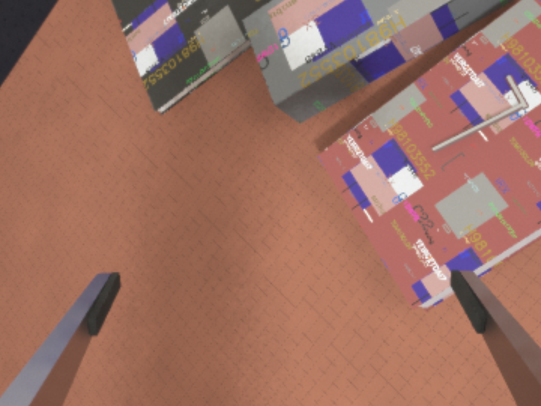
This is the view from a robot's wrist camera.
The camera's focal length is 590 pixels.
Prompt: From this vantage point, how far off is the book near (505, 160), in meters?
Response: Looks like 0.339 meters.

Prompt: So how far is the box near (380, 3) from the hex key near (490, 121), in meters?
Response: Around 0.109 meters, point to point.

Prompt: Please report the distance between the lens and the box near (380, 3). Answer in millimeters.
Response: 385 millimeters from the camera.

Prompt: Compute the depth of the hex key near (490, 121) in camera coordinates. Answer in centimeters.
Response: It's about 34.4 centimeters away.

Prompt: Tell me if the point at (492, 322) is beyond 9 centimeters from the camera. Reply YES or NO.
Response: YES

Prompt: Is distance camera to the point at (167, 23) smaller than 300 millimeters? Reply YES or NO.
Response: NO

